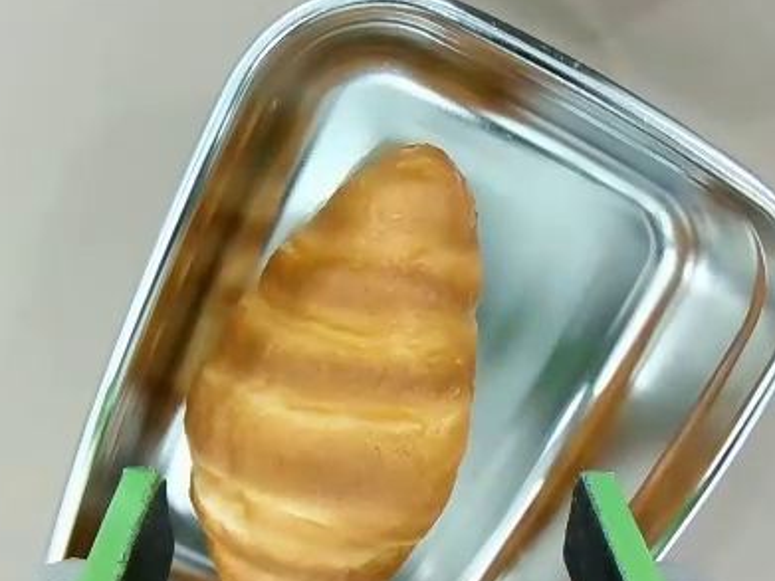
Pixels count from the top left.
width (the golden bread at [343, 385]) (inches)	2.6
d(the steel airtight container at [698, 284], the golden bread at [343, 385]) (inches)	3.6
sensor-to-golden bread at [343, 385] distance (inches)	6.0
